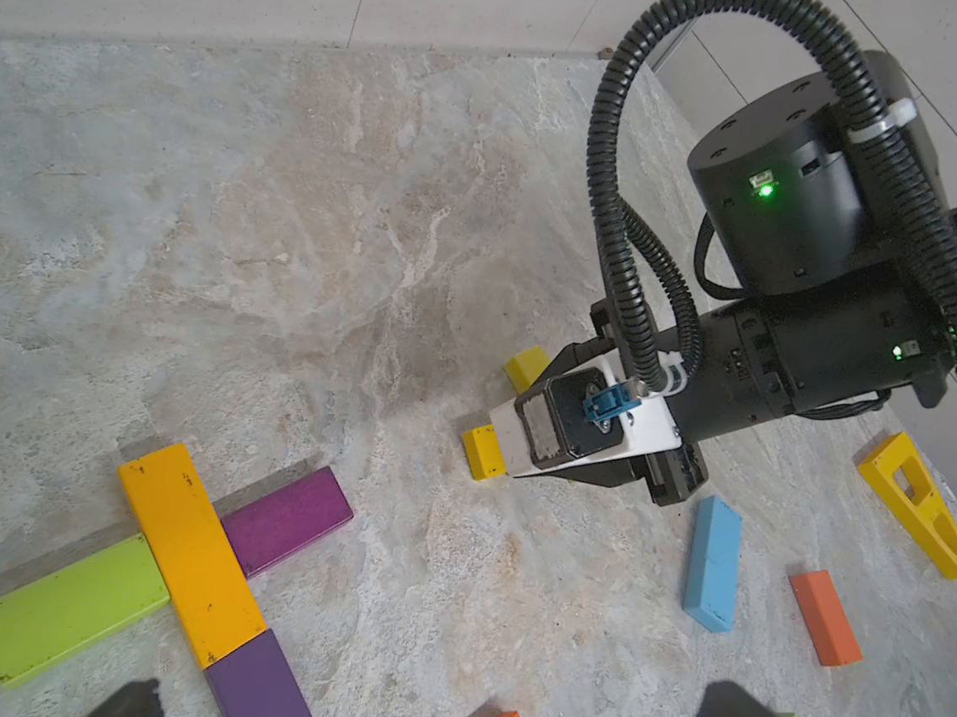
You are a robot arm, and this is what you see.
Input: For alignment with the amber block at (192,551), would you move the gripper left or right?
Output: The side of the gripper that the amber block at (192,551) is on is the left.
Input: Estimate how far from the lens the amber block at (192,551) is. Roughly is fine.
Output: The distance between the camera and the amber block at (192,551) comes out to 24 cm.
Input: From the fingertips, how far forward (along the gripper axis) is the lime block at (72,607)? Roughly is fine.
Output: The remaining forward travel before the fingers are even with the lime block at (72,607) is 9 cm.
Input: How much further along its pointing direction must the tool tip go to reach the level of the purple block at (287,517)? Roughly is fine.
Output: Ignoring sideways offset, the purple block at (287,517) is ahead of the fingertips along the approach axis by 15 cm.
